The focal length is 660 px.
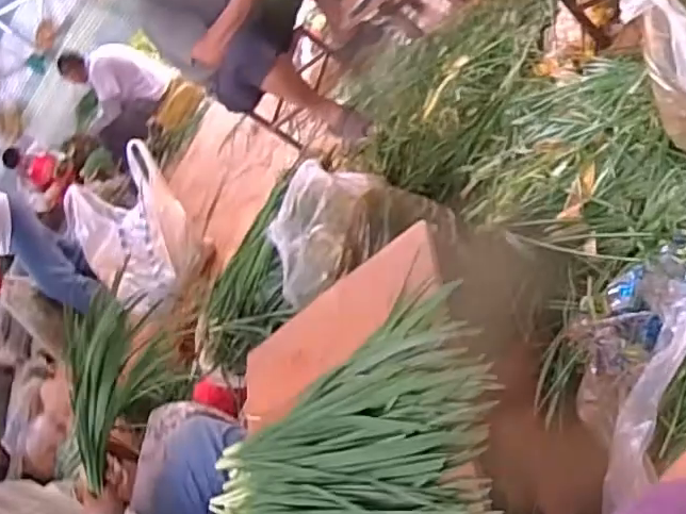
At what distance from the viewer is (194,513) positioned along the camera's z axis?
1.20m

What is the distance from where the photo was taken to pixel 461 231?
1.40 metres

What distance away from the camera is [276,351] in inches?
42.46

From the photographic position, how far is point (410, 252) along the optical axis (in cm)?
89.2

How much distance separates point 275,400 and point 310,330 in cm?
12.8

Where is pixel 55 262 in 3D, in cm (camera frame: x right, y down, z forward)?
(-138.2, 4.1, 288.2)

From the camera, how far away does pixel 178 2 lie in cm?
185.7

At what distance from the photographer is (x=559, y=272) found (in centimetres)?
112.8

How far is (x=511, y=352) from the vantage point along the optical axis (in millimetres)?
1185

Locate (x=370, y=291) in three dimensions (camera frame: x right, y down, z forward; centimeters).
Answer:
(3.9, 4.8, 93.1)

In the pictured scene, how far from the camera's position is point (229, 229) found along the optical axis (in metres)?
2.51

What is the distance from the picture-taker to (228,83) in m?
2.00

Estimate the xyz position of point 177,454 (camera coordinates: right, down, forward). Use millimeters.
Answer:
(-348, 379, 1234)
